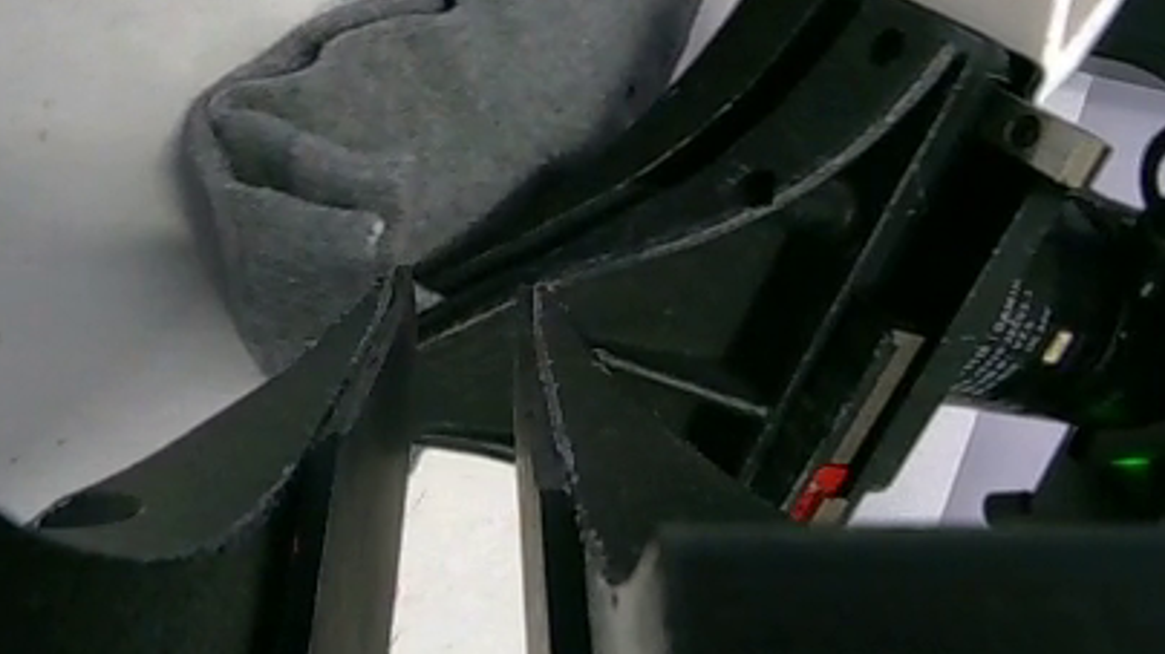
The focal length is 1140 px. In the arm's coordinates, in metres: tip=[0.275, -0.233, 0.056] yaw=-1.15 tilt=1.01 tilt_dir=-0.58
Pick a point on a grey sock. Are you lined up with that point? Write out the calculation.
Grey sock: pixel (361, 142)
Spot straight below the gripper: (279, 235)
Offset right in the picture ≈ 0.023 m
Offset up in the picture ≈ 0.006 m
Picture right, in the arm's axes = (cos(yaw), sin(yaw)) = (cos(-1.15), sin(-1.15)) = (0.408, -0.913)
Picture up, in the arm's axes = (-sin(yaw), cos(yaw)) = (0.913, 0.408)
Move = offset right × picture right + offset up × picture up = 0.023 × (0.408, -0.913) + 0.006 × (0.913, 0.408) = (0.015, -0.019) m
Goal = tip + move = (0.275, -0.233) + (0.015, -0.019) = (0.290, -0.252) m
Length of the move = √(0.015² + (-0.019)²) = 0.024 m
Lined up (within 0.02 m)? 0.024 ≥ 0.02, so no
